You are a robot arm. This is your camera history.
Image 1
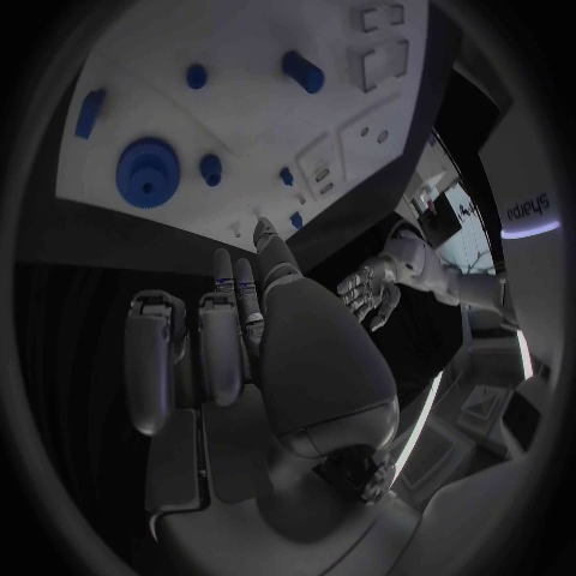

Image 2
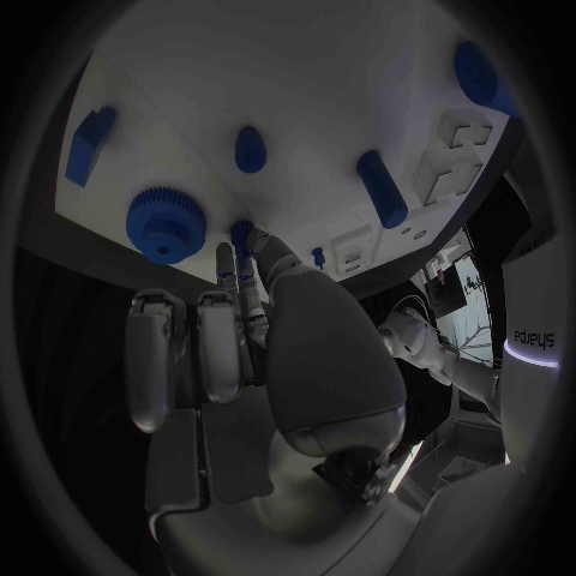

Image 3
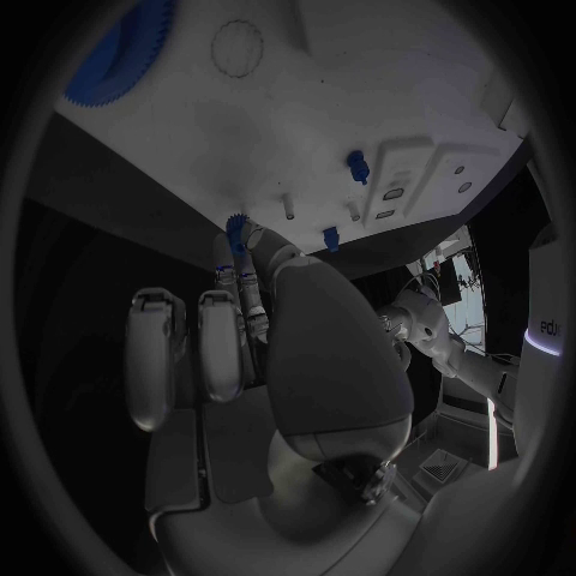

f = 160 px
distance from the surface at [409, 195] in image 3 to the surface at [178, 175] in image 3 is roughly 22.6 cm
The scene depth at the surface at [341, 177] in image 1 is 25.3 cm.
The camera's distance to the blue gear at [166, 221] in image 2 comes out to 8.4 cm.
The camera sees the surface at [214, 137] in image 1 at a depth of 11.6 cm.
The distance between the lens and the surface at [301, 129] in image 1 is 15.0 cm.
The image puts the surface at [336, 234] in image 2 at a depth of 17.4 cm.
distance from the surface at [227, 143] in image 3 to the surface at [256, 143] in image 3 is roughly 1.8 cm
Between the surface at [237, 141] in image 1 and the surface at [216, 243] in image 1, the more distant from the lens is the surface at [216, 243] in image 1.
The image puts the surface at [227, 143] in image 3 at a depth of 8.0 cm.
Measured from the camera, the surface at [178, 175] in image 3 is 8.8 cm away.
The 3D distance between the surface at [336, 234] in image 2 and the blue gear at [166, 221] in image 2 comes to 16.3 cm.
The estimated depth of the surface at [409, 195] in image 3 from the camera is 14.0 cm.
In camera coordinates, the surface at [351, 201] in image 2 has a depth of 11.1 cm.
